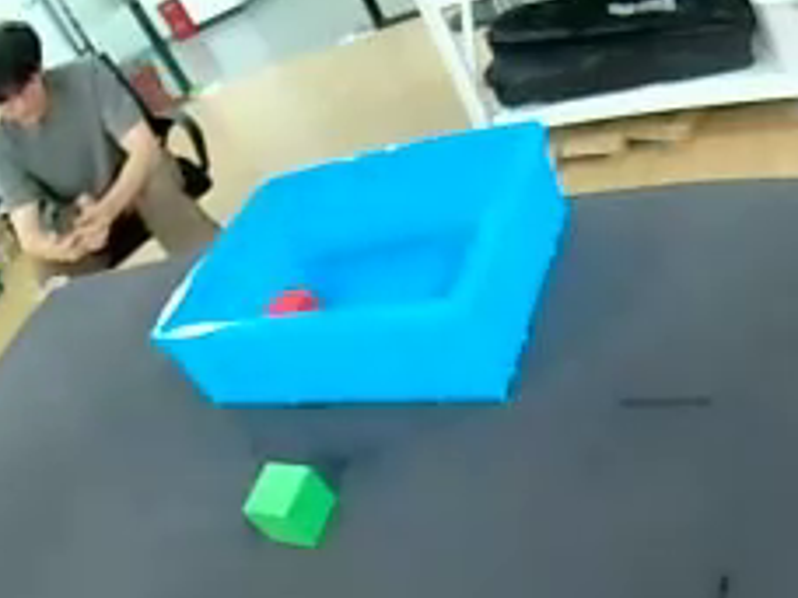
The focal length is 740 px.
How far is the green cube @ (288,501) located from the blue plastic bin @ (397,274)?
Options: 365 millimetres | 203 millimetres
203 millimetres
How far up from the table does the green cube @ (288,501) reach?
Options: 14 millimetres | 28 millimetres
28 millimetres
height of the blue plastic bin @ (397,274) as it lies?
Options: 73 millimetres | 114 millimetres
73 millimetres
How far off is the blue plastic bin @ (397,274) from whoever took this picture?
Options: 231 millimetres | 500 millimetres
500 millimetres
